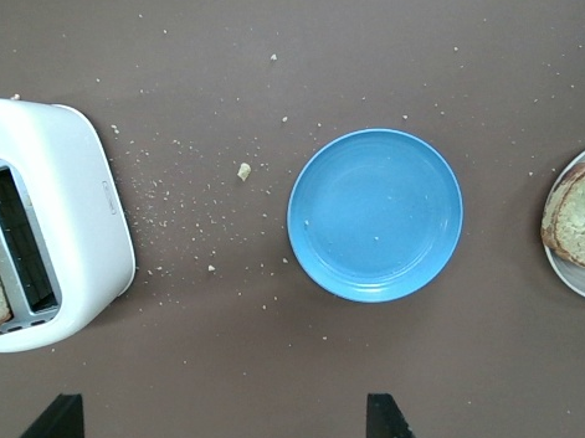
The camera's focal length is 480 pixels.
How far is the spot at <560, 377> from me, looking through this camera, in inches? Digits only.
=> 24.4
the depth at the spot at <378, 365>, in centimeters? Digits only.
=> 60.2
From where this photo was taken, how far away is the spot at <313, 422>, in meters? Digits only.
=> 0.609
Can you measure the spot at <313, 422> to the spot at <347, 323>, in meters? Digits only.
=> 0.138
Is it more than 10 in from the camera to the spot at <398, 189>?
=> yes
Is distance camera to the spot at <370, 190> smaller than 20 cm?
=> no
